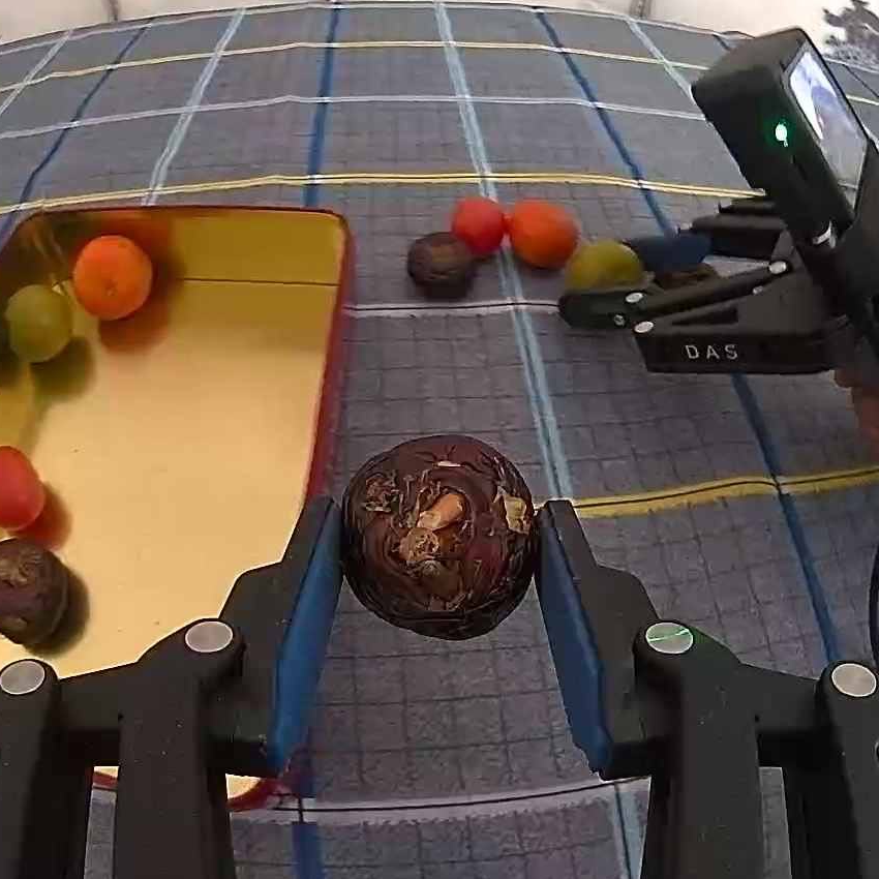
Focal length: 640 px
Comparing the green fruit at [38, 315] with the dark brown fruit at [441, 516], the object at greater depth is the green fruit.
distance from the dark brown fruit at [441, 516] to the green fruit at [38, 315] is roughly 9in
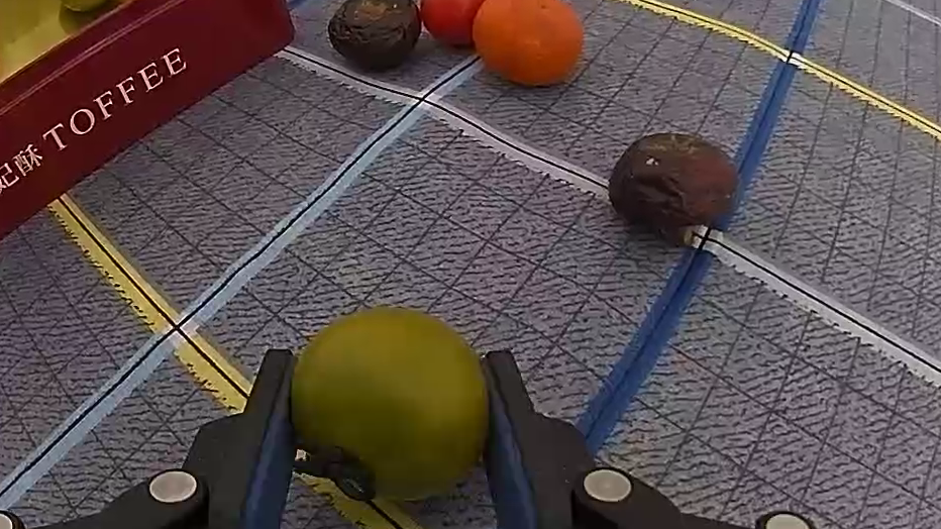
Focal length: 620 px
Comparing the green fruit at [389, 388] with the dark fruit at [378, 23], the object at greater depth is the dark fruit.
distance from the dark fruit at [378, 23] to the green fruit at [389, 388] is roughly 6in
